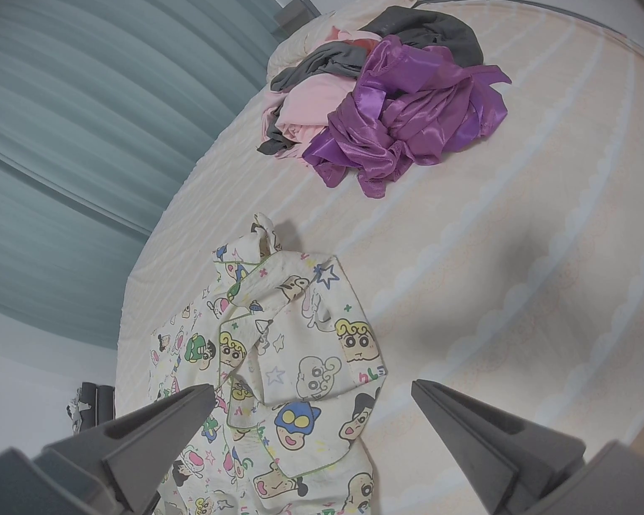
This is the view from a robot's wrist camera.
closer: the spot at [310, 408] or the spot at [395, 222]	spot at [310, 408]
the spot at [175, 290] depth beyond the spot at [286, 458] (cm)	34.0
true distance the spot at [493, 331] to the spot at [395, 222] (cm)	13.7
